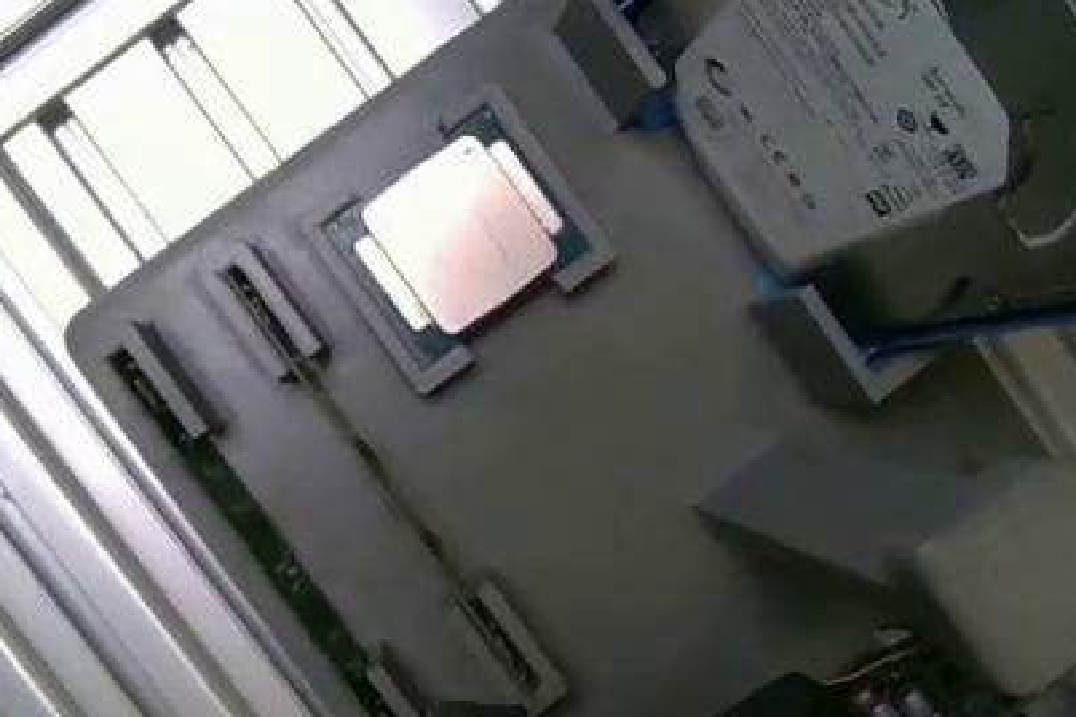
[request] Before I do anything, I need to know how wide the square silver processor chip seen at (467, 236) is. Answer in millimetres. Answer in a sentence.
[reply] A gripper closing on the square silver processor chip seen at (467, 236) needs an opening of about 44 mm.
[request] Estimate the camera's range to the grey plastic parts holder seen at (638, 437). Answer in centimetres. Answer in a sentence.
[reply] From where the picture was taken, the grey plastic parts holder seen at (638, 437) is about 29.4 cm away.
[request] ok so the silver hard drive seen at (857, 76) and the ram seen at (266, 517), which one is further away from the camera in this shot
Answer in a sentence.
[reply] Seen from the camera, of the silver hard drive seen at (857, 76) and the ram seen at (266, 517) the further one is the ram.
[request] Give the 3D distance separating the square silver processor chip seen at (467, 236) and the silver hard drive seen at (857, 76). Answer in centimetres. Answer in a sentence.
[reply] The actual distance between the square silver processor chip seen at (467, 236) and the silver hard drive seen at (857, 76) is close to 10.5 cm.
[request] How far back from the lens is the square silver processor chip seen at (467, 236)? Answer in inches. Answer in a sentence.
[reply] From the viewpoint of this photo, the square silver processor chip seen at (467, 236) is 10.9 in away.
